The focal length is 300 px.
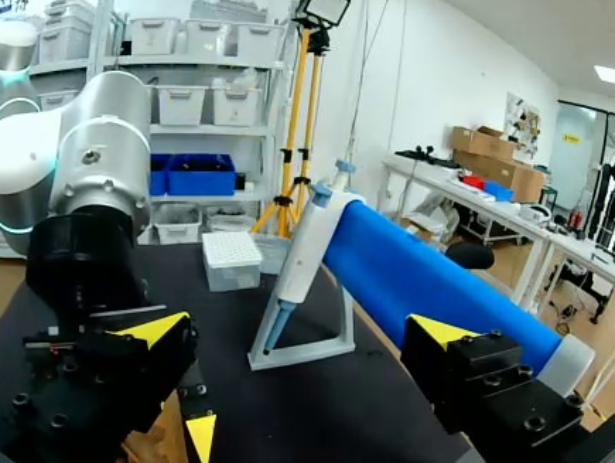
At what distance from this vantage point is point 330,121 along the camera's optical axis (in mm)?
2436

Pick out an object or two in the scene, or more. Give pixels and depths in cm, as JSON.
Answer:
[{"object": "blue pipette", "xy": [320, 227], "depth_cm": 26.7}, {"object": "white tip box", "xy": [231, 262], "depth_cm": 54.2}]

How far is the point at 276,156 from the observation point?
5.968ft

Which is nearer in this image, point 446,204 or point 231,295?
point 231,295

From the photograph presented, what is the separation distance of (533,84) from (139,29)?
5099 millimetres

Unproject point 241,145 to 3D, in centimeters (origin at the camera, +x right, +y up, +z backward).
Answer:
(-52.0, 67.3, -222.9)

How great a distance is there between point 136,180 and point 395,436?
0.402 m

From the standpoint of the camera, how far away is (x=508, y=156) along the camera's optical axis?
302.2cm

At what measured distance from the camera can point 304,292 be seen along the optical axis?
0.963 feet

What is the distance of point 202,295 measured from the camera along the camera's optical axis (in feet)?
1.751

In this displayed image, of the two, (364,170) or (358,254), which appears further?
(364,170)

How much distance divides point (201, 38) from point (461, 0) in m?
2.713

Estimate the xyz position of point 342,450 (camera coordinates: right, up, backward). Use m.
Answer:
(0.043, -0.261, -0.283)

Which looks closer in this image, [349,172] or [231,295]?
[349,172]

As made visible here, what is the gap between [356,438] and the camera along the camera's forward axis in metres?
0.300

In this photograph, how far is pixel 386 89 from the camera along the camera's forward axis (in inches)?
98.55

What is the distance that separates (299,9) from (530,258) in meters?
1.882

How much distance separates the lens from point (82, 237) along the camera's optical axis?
120 mm
